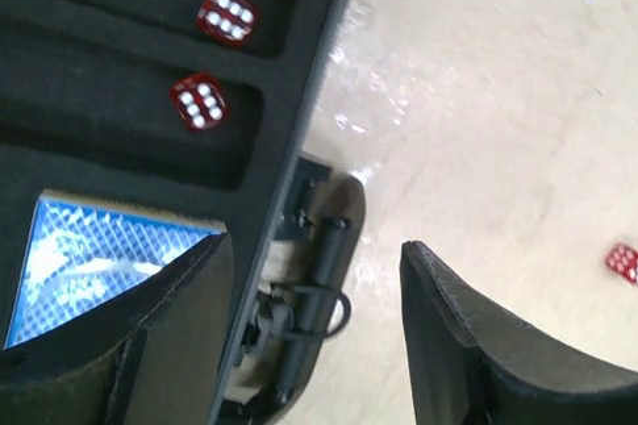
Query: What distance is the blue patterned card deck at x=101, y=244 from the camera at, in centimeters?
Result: 20 centimeters
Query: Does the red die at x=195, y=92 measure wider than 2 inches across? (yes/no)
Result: no
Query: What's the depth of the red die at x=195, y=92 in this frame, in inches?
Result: 8 inches
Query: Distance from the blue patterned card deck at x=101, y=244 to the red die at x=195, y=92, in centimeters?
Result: 6 centimeters
